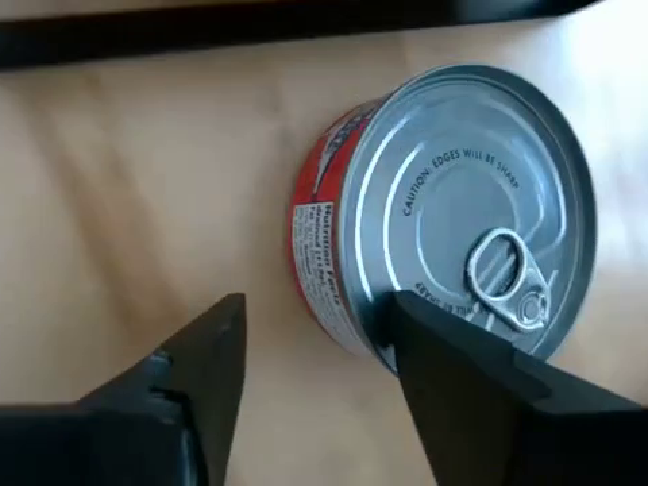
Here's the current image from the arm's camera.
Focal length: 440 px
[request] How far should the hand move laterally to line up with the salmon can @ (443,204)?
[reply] 3.1 cm to the right
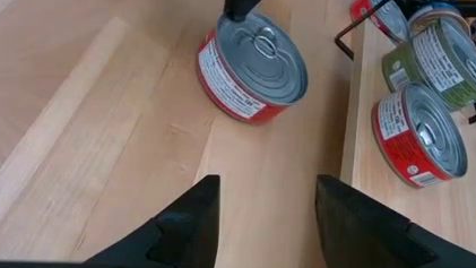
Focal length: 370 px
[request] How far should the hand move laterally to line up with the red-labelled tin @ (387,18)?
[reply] 17.0 cm to the right
